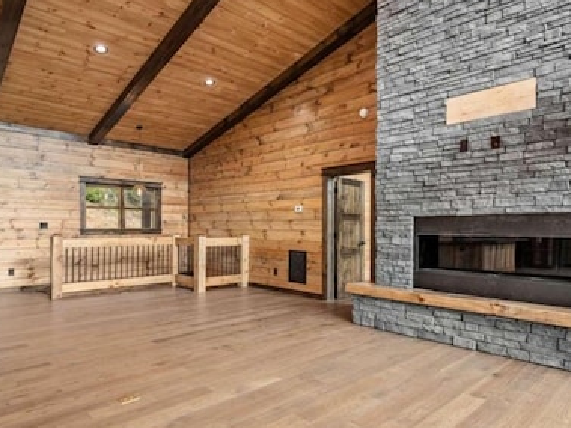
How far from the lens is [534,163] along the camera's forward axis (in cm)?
330

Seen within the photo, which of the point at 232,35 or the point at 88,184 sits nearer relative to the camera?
the point at 232,35

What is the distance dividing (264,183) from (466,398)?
4921mm

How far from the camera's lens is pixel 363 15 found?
5.24 meters

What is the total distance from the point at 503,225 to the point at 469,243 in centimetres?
45

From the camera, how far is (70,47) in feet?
16.2

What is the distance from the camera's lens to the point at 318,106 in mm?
6018

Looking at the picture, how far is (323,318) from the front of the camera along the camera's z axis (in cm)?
455

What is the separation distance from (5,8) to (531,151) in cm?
511

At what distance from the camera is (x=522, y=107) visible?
3.39 meters

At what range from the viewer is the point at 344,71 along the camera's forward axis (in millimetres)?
5679

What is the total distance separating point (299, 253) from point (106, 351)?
3.44 metres

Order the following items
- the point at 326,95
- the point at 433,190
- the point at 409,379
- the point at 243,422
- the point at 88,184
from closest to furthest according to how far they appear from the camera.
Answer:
the point at 243,422
the point at 409,379
the point at 433,190
the point at 326,95
the point at 88,184

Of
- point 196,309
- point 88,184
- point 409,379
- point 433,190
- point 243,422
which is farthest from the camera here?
point 88,184

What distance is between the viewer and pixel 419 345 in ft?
11.7

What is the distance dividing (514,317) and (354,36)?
4.09m

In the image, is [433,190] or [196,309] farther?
[196,309]

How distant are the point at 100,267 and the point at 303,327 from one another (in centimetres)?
475

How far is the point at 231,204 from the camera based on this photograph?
24.5 ft

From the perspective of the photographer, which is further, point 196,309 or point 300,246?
point 300,246

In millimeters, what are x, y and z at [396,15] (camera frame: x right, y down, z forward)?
(1166, -2068, 4313)

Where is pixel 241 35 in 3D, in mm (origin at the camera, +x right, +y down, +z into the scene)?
(-573, -2303, 5283)

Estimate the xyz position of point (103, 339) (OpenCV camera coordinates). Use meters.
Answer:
(-1.69, 1.17, 3.61)
